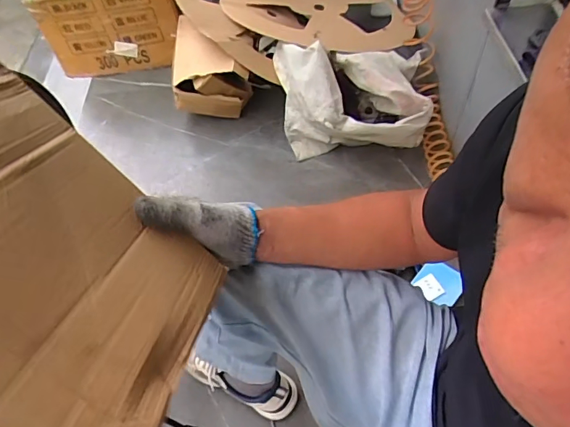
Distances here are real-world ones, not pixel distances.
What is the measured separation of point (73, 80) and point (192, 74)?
1.958 feet

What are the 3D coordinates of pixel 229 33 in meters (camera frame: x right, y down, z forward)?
(-0.150, -0.489, 1.227)

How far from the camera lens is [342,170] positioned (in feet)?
3.997

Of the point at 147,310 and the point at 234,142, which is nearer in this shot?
the point at 147,310

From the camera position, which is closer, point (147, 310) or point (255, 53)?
point (147, 310)

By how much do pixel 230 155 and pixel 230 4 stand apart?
449 mm

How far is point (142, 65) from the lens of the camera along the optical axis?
1526 mm

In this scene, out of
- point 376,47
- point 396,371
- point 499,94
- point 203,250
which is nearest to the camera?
point 203,250

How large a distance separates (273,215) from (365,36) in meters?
0.918

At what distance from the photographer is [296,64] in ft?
3.866

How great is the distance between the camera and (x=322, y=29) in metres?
1.225

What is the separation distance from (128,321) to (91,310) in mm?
29

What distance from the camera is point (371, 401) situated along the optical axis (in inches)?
20.61

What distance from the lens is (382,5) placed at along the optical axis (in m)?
1.445

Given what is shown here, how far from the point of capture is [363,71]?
1.135 m

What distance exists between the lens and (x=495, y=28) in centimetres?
91.4

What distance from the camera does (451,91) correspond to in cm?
114.9

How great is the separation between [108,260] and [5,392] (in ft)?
0.419

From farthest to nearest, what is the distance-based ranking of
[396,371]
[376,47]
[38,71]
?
[38,71] → [376,47] → [396,371]

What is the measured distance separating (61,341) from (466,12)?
1.161m

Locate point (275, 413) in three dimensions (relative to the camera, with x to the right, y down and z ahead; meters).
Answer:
(-0.019, 0.388, 0.878)

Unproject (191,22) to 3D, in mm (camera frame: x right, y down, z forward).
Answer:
(-263, -538, 1274)

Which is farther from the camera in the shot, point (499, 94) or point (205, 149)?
point (205, 149)
